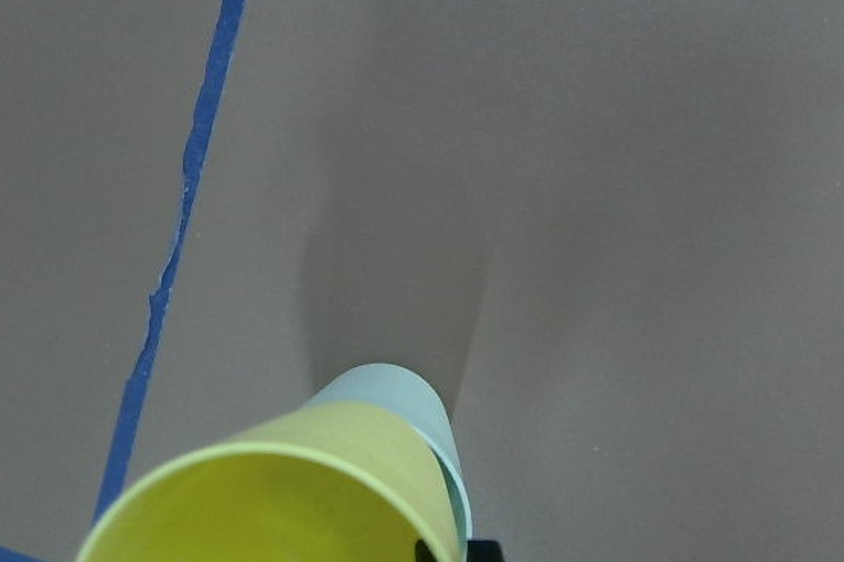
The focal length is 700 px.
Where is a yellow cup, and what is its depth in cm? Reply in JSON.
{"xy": [338, 460], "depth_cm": 15.0}
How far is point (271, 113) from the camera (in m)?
0.300
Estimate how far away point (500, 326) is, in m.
0.299
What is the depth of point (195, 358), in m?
0.313
